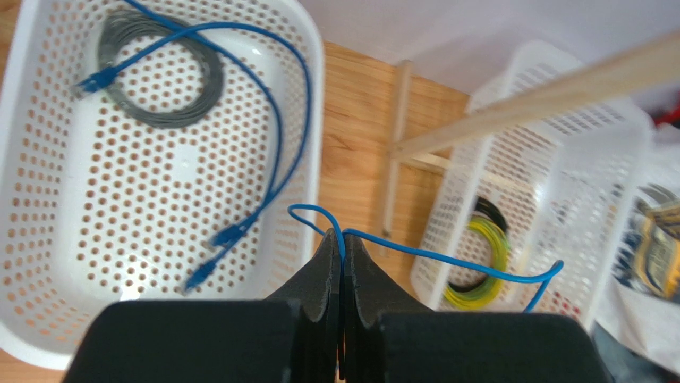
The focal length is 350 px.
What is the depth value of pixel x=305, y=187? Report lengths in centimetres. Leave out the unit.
33.7

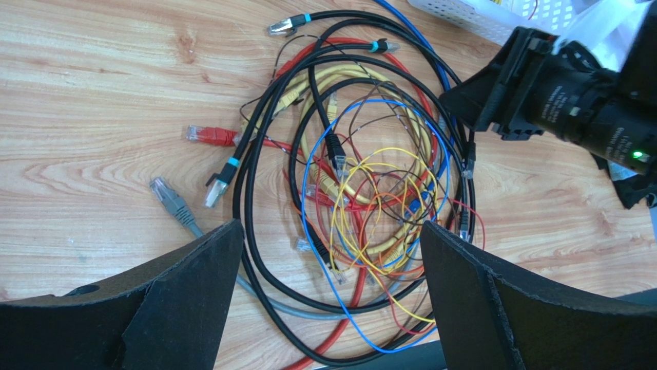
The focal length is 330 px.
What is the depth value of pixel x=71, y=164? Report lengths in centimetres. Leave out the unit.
23.8

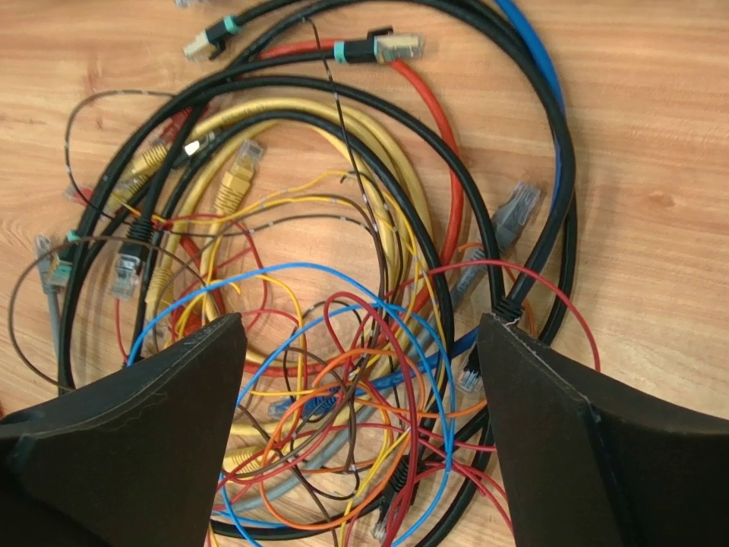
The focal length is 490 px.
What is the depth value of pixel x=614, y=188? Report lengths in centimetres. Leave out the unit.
21.4

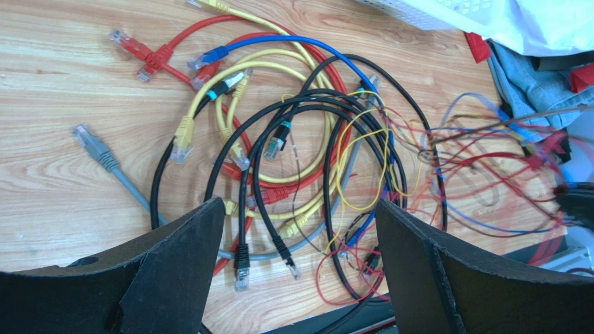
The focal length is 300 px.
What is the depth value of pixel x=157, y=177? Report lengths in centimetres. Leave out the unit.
25.7

